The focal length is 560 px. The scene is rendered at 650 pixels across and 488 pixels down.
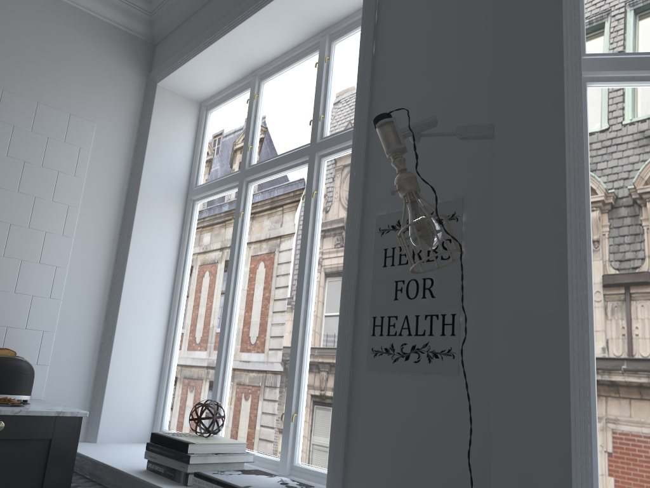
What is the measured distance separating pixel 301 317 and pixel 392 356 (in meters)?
0.87

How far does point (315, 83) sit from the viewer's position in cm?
274

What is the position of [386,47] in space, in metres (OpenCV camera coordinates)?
(0.20, -0.65, 1.86)

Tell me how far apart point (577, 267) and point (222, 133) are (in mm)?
2407

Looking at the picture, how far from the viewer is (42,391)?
2.81 meters

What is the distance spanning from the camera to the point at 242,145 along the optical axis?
313 cm

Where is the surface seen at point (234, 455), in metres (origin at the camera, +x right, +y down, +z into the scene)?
(-0.34, 0.80, 2.14)

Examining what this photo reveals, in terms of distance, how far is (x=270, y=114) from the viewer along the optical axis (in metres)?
2.98

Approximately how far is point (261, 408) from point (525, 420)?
1.69 metres

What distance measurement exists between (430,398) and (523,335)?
1.56ft

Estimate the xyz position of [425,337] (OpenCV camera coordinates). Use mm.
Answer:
(264, 244, 1479)

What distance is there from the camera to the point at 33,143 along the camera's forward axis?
2.92 meters

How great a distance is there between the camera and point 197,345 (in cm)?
301

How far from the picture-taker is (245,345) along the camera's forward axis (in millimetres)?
2682

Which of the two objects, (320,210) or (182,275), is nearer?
(320,210)

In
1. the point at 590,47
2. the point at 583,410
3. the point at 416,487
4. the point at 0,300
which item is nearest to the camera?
the point at 583,410

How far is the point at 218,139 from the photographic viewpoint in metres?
3.35

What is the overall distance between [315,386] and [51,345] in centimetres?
148

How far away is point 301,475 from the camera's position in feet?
7.15

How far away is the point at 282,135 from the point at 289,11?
58 centimetres

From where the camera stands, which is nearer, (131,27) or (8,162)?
(8,162)

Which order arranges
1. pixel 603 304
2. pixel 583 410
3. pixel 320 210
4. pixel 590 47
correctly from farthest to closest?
pixel 320 210 > pixel 590 47 > pixel 603 304 > pixel 583 410

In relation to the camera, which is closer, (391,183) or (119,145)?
(391,183)
